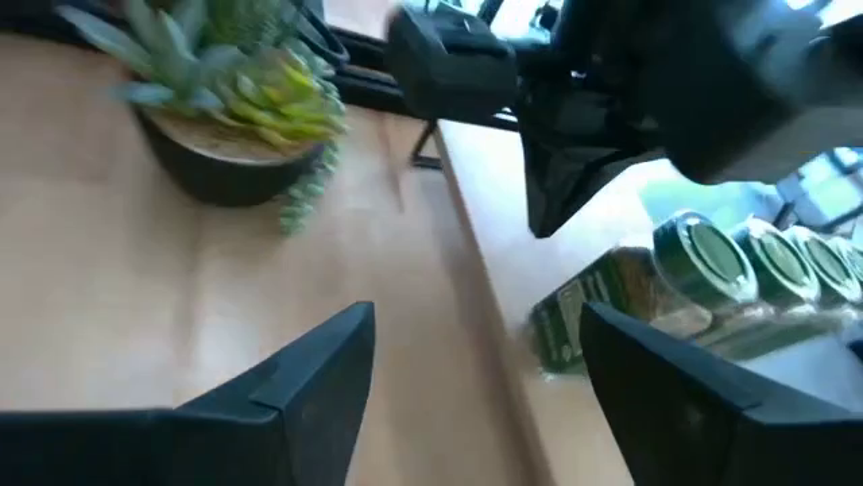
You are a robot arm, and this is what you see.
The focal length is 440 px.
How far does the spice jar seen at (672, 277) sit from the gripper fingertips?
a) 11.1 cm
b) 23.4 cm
a
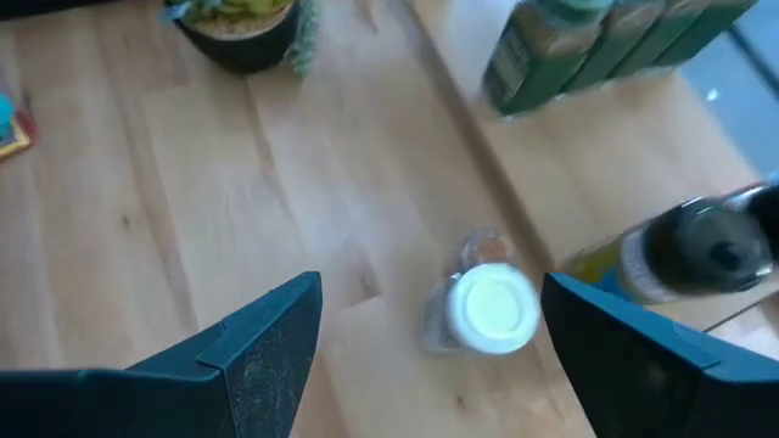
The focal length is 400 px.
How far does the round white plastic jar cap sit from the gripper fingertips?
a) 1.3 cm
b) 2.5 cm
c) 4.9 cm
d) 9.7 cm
d
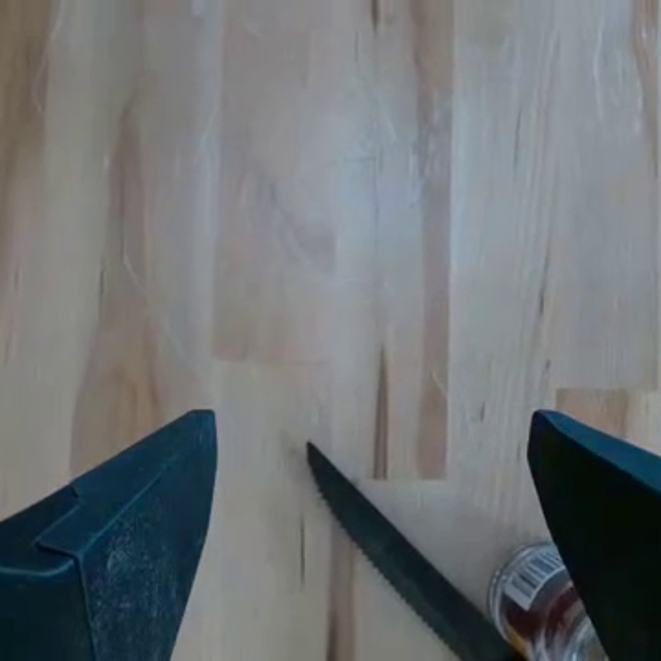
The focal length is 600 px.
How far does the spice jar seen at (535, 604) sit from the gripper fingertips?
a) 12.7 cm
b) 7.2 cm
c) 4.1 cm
a
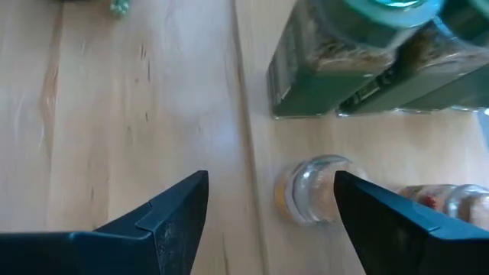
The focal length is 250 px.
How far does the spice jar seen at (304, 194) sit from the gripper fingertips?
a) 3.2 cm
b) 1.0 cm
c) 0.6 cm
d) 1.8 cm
a
